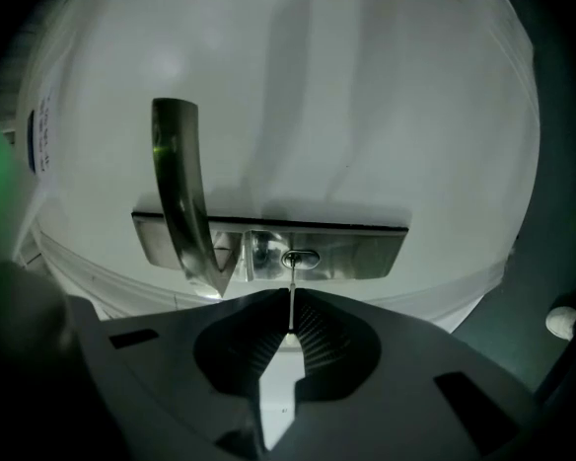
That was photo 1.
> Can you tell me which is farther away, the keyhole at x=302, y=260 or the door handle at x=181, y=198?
the keyhole
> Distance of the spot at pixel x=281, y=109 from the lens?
about 97 mm
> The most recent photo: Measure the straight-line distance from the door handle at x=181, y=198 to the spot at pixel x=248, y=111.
about 87 mm
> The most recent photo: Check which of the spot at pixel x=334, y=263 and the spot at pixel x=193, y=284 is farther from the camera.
the spot at pixel x=334, y=263
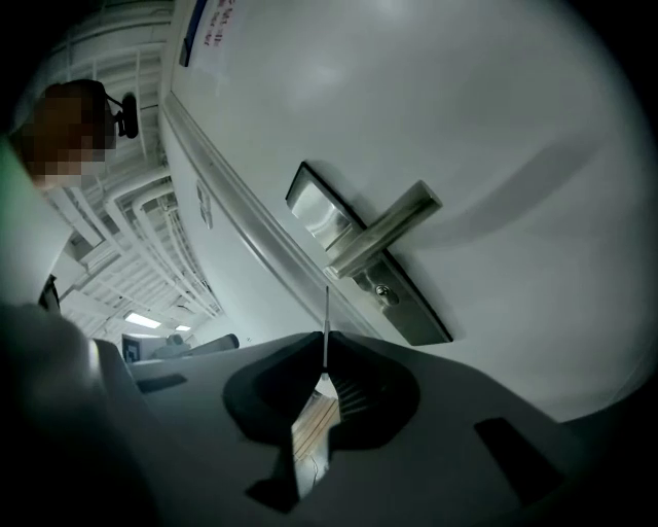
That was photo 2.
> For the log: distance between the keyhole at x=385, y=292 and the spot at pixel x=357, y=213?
about 113 mm
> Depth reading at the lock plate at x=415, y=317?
about 196 mm
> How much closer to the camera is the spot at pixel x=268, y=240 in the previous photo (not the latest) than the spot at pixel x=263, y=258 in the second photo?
186 mm
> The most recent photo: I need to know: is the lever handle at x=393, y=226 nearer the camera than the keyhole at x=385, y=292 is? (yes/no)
yes
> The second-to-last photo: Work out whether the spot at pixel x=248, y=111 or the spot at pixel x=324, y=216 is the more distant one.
the spot at pixel x=324, y=216
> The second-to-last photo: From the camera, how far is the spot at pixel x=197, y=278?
about 90 mm
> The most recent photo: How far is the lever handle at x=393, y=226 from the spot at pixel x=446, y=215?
about 75 mm
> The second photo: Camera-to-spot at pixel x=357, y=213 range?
about 177 mm
